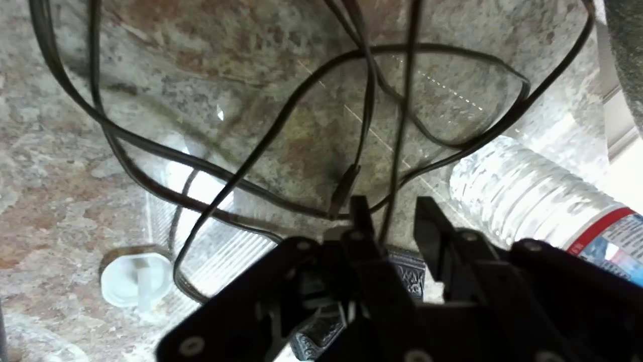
What's the range from the camera to the dark connector seen at <345, 184>? Measure in cm. Use a full sentence.
Answer: The dark connector seen at <345, 184> appears at a camera distance of 23.2 cm.
Can you tell how far the surface at <168, 97> is from the camera? Measure in cm. Use a full sentence.
Answer: The camera's distance to the surface at <168, 97> comes out to 16.2 cm.
What's the z-distance of the surface at <260, 160> from the camera? Measure in cm. Use a full sentence.
Answer: From the viewpoint of this photo, the surface at <260, 160> is 20.0 cm away.
Compare the surface at <236, 324> with the surface at <509, 150>: which one is closer to the camera? Use a full sentence.
Answer: Weighing the surface at <236, 324> against the surface at <509, 150> for camera distance, the nearer is the surface at <236, 324>.
